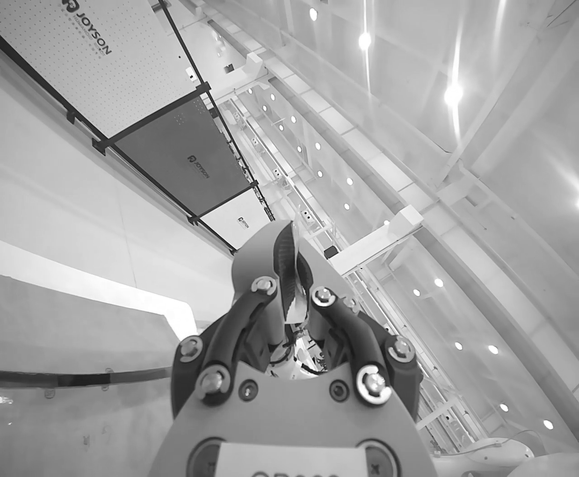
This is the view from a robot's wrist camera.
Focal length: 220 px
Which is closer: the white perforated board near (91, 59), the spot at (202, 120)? white perforated board near (91, 59)
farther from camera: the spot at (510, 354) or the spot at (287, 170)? spot at (287, 170)
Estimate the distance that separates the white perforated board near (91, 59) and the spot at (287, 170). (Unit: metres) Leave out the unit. 6.2
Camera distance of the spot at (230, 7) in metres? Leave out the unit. 6.6
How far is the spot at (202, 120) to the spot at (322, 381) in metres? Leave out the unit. 2.6
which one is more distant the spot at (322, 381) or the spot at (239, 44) spot at (239, 44)
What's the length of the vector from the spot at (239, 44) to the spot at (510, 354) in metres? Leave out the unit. 11.3
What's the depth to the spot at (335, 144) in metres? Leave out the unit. 6.2
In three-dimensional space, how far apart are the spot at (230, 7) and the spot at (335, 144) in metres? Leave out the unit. 6.0
